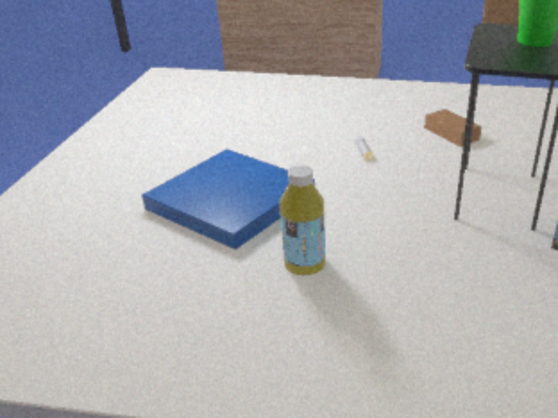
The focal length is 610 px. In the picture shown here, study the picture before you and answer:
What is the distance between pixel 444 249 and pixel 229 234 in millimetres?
299

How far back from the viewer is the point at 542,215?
2.898 ft

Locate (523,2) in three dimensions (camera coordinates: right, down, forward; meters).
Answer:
(0.322, -0.272, 0.792)

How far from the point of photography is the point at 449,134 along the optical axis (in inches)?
43.26

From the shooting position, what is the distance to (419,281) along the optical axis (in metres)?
0.773

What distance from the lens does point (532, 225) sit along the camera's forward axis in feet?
2.784

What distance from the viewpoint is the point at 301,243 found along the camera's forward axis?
77.2 centimetres

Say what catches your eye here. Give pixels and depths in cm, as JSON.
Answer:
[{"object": "cup", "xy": [542, 2], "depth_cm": 77.0}, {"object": "bottle", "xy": [303, 224], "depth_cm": 75.6}]

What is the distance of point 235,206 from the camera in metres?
0.905

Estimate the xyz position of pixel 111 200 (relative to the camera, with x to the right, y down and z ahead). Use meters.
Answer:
(-0.261, -0.011, 0.994)

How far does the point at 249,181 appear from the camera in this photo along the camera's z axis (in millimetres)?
965

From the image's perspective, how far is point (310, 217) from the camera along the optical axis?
29.63 inches

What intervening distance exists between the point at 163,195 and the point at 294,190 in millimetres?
272
